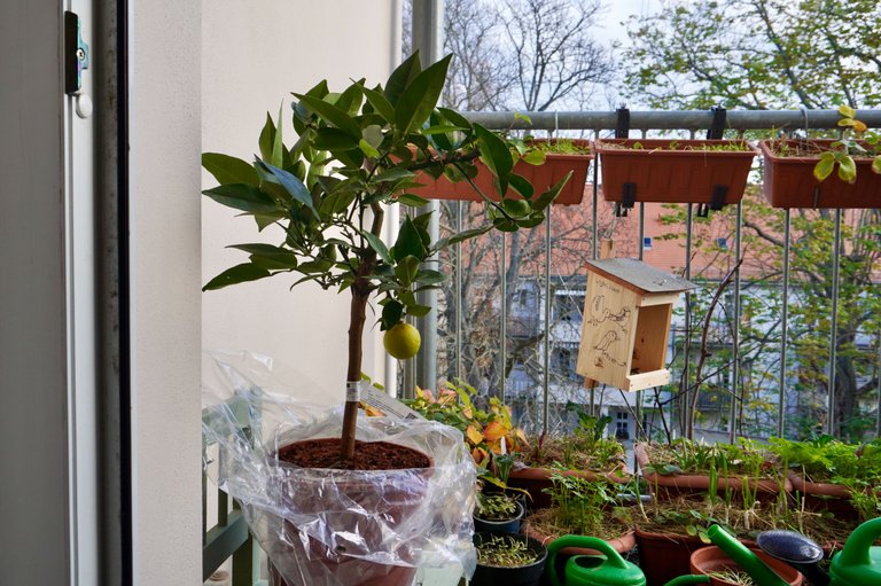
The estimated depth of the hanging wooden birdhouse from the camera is 8 feet.
